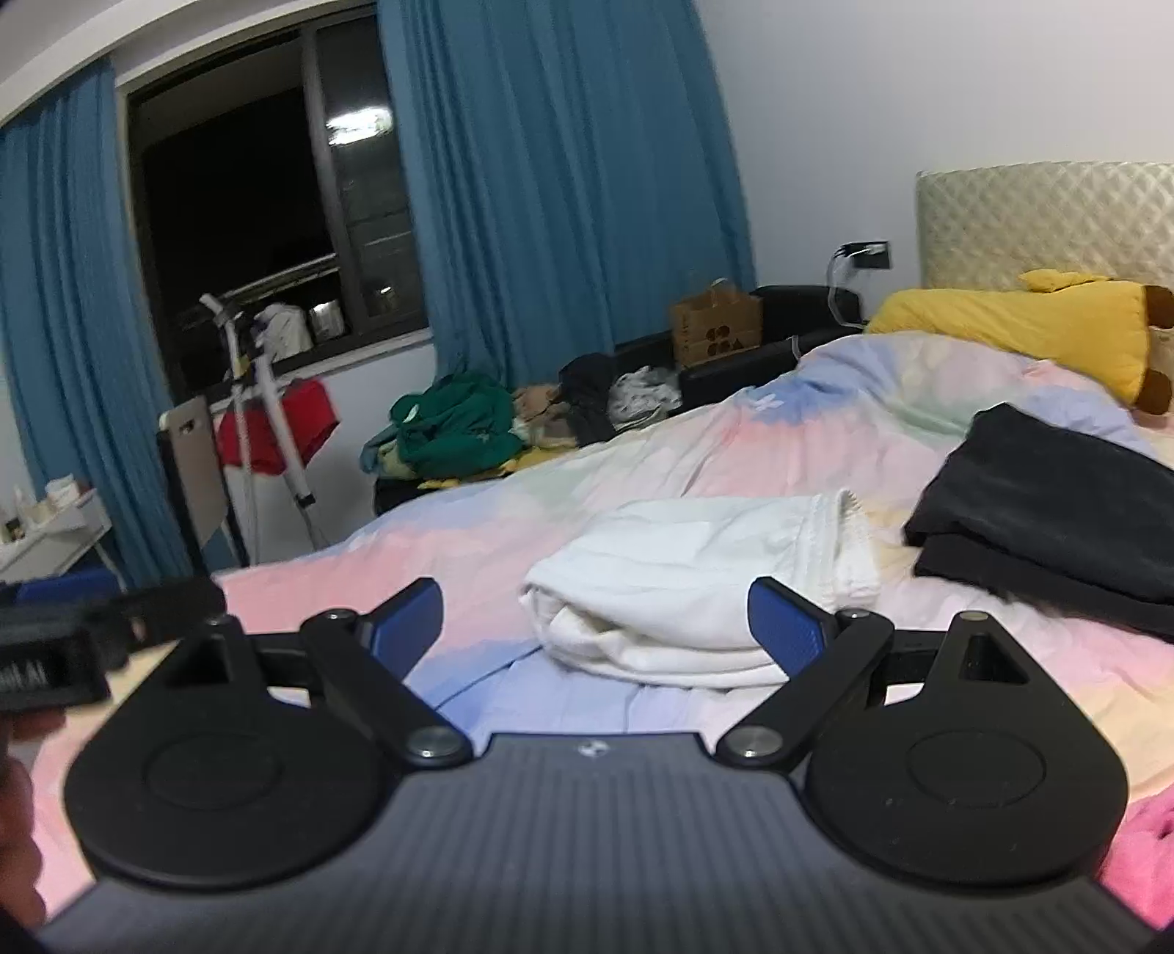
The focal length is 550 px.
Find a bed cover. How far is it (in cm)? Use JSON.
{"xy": [870, 415], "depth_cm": 82.8}
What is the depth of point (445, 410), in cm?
166.6
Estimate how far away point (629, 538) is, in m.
0.510
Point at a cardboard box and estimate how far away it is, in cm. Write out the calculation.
Position in the image: (719, 323)
Edge pixels: (672, 333), (761, 306)
Apparent size = √((761 − 672)² + (333 − 306)²) = 93 px
Real size ≈ 35.3 cm
Depth = focal length × real size / apparent size = 550 × 35.3 / 93 = 208.8 cm
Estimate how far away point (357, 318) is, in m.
1.941
